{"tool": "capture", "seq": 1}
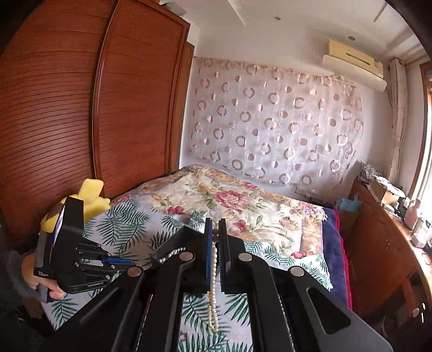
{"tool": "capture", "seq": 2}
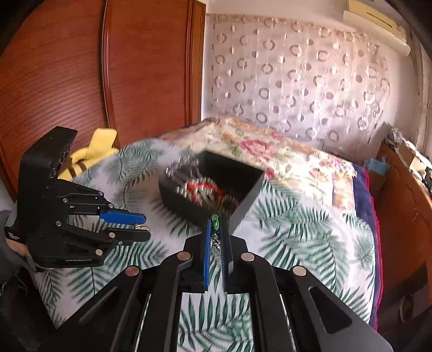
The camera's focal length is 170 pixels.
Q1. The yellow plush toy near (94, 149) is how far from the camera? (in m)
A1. Approximately 0.54 meters.

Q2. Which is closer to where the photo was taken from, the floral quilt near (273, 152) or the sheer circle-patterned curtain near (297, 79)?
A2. The floral quilt.

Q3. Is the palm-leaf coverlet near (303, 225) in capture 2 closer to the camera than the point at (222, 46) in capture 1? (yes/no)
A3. Yes.

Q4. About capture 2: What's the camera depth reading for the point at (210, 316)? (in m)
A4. Approximately 0.14 meters.

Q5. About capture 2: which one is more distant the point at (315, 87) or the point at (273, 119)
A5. The point at (273, 119).

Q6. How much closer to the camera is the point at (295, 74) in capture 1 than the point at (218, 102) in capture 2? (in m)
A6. 0.61 meters.

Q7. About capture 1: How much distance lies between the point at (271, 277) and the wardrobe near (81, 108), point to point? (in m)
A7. Approximately 1.03 meters.

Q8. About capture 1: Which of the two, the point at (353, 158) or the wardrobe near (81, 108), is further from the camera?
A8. The point at (353, 158).

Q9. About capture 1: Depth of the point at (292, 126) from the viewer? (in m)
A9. Approximately 1.74 meters.

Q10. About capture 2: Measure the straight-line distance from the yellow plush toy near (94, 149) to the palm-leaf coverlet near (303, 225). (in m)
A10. Approximately 0.74 meters.

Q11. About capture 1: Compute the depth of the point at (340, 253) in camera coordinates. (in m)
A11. Approximately 0.73 meters.

